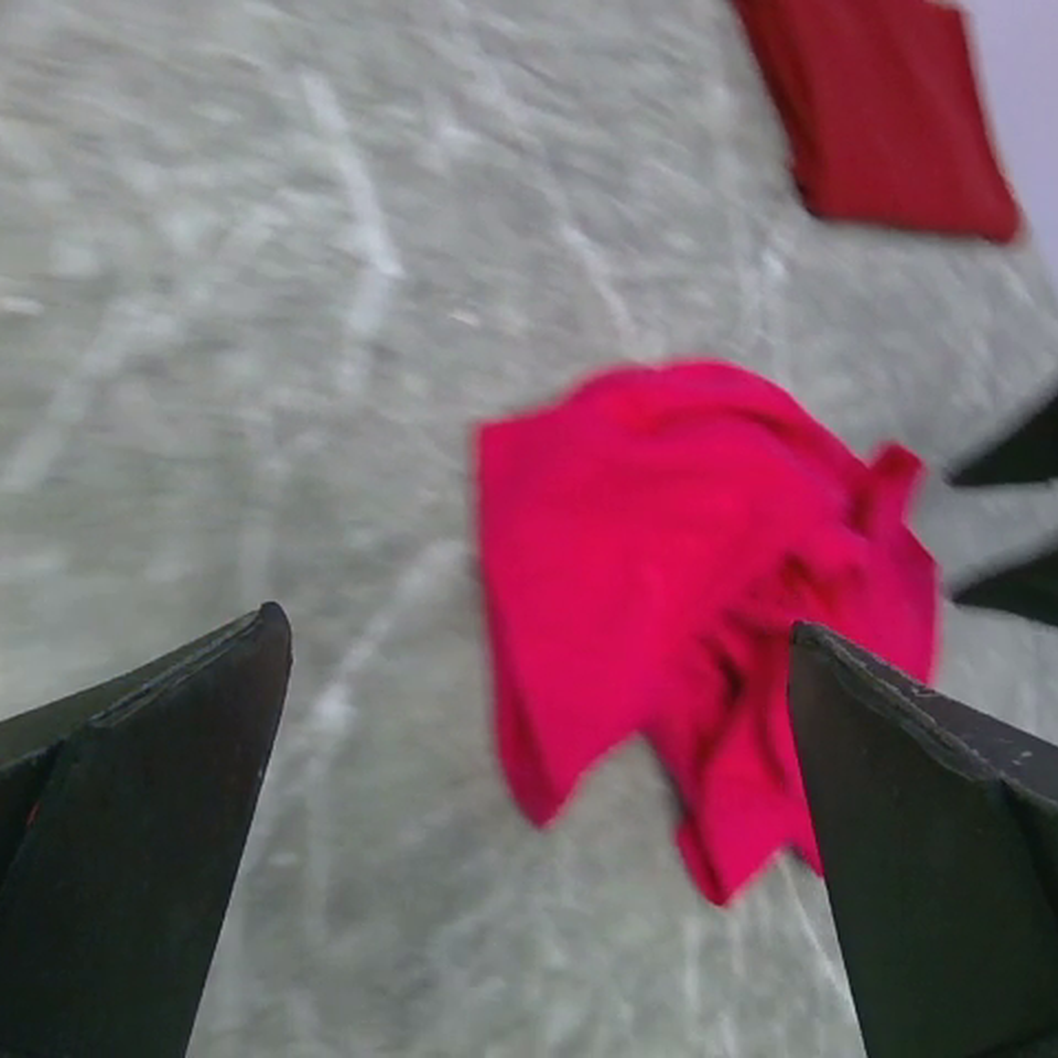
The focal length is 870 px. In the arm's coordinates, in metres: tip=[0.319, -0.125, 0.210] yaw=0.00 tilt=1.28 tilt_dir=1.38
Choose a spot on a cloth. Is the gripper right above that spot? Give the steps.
Cloth: pixel (673, 516)
Spot straight below the gripper: (255, 736)
Error right in the image ≈ 0.148 m
Error up in the image ≈ 0.098 m
Image right, in the arm's axes = (cos(yaw), sin(yaw)) = (cos(0.00), sin(0.00)) = (1.000, 0.000)
Image up, in the arm's axes = (-sin(yaw), cos(yaw)) = (0.000, 1.000)
Move = error right × image right + error up × image up = 0.148 × (1.000, 0.000) + 0.098 × (0.000, 1.000) = (0.148, 0.098) m
Goal = tip + move = (0.319, -0.125) + (0.148, 0.098) = (0.467, -0.027) m
Length of the move = √(0.148² + 0.098²) = 0.178 m
Lined up (within 0.02 m)? 0.178 ≥ 0.02, so no
